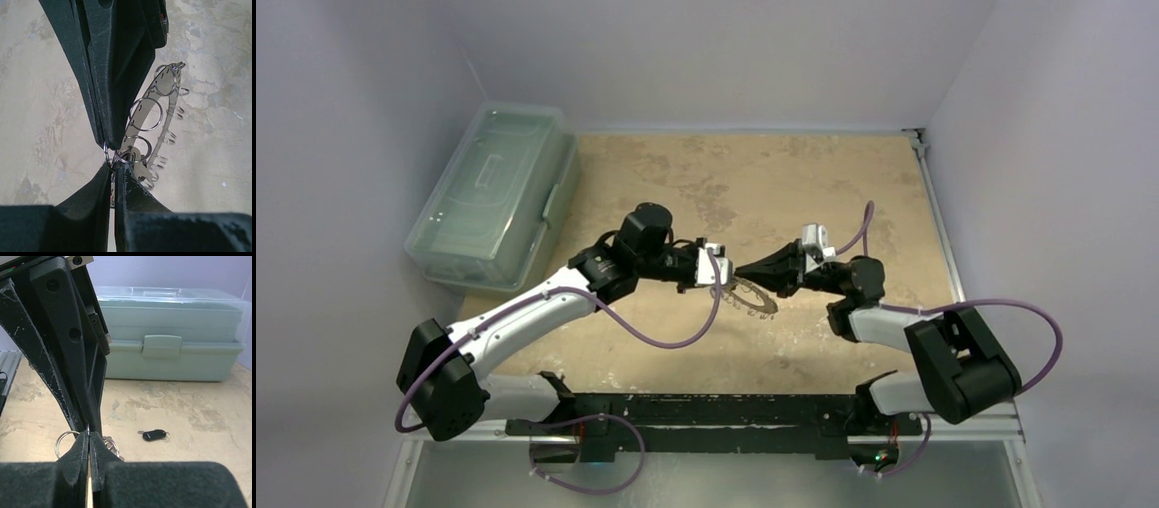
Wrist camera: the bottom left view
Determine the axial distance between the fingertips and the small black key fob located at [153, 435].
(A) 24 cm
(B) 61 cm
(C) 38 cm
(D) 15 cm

(D)

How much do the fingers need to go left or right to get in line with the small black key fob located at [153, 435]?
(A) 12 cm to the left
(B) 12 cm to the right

(B)

